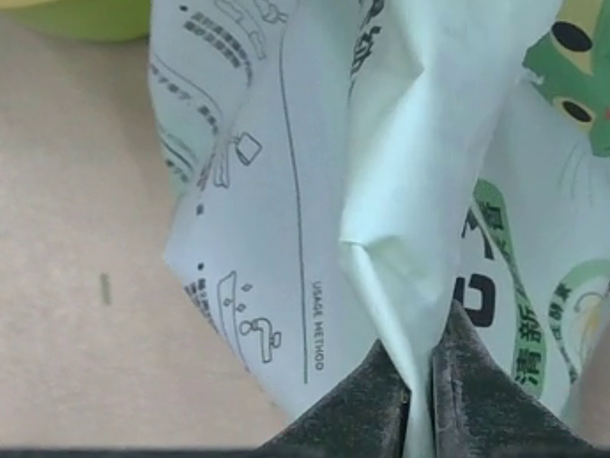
The camera is separated from the bag at (418, 117) by 4.4 inches.
Weighing the spot at pixel (292, 221) against the spot at pixel (55, 404) for camera distance, the nearer is the spot at pixel (292, 221).
In this photo, of the spot at pixel (34, 22) and the spot at pixel (363, 250), the more distant one is the spot at pixel (34, 22).
The camera's distance to the spot at pixel (0, 174) comes out to 13.2 inches.
